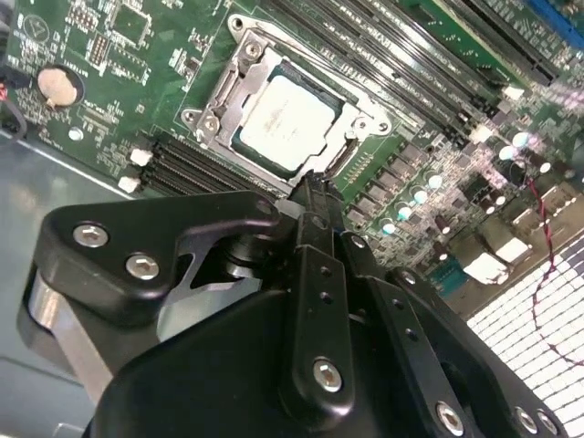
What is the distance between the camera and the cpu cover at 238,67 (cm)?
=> 18 cm from the camera.
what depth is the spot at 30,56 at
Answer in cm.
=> It's roughly 19 cm from the lens.
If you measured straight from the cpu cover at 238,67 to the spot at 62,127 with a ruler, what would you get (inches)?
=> Approximately 4 in.
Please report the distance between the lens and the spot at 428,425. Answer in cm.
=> The depth is 6 cm.
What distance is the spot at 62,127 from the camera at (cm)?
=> Somewhere near 21 cm.
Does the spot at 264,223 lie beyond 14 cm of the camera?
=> no
